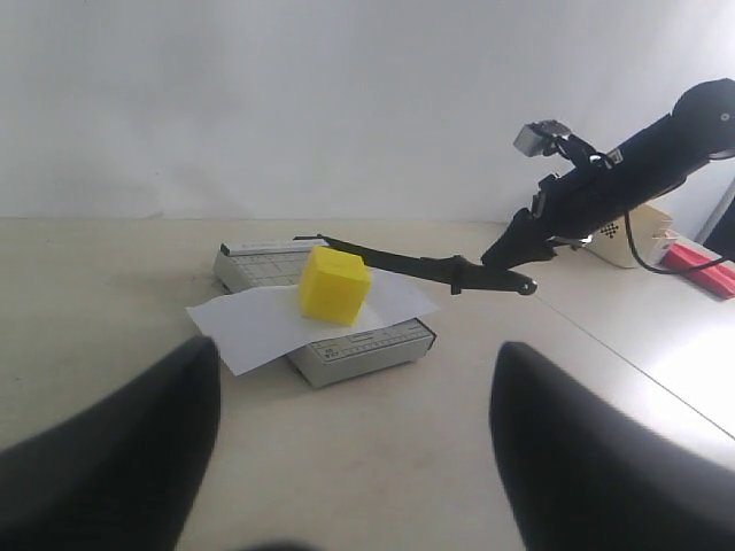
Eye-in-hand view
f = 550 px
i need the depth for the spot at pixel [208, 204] 810 mm
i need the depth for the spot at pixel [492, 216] 1316 mm
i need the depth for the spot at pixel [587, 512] 79 mm
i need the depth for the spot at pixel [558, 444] 89 mm
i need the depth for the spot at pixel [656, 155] 478 mm
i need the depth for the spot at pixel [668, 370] 912 mm
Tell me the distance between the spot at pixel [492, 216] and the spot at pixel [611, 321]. 397 mm
